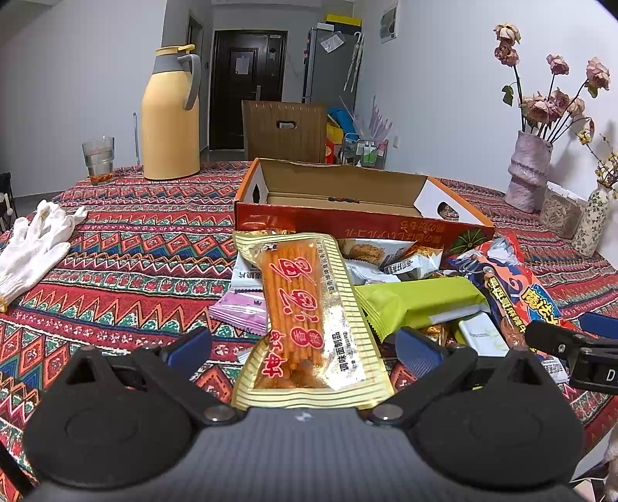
the stick-snack pack located at x=305, y=309 z-depth: 0.20 meters
viewer distance to the spot at x=144, y=222: 0.39 meters
the spot at x=375, y=143/the patterned bench located at x=135, y=247 farther from lens: the spot at x=375, y=143
distance from the stick-snack pack located at x=305, y=309 to the empty box located at x=348, y=224: 0.13 meters
